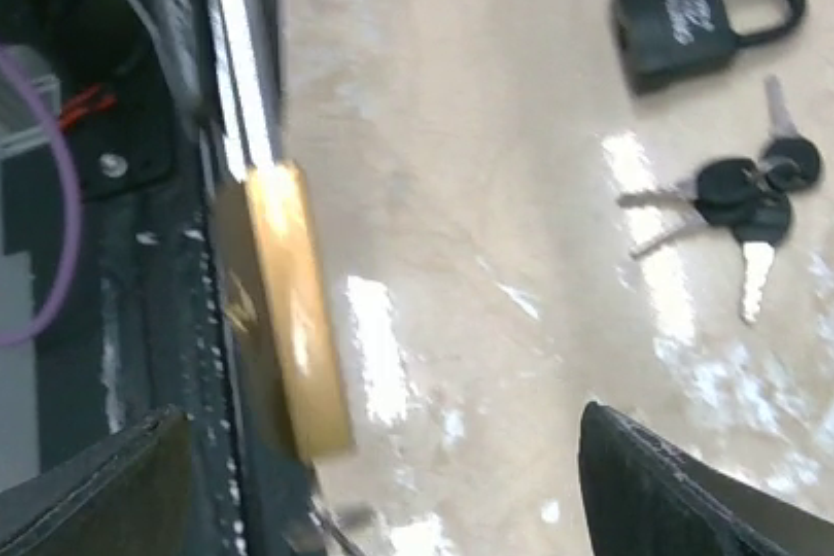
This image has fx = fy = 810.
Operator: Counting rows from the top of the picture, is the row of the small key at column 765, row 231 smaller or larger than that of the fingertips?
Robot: smaller
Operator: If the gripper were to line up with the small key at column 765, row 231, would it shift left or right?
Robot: right
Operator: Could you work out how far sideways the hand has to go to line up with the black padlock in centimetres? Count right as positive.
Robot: 13.8
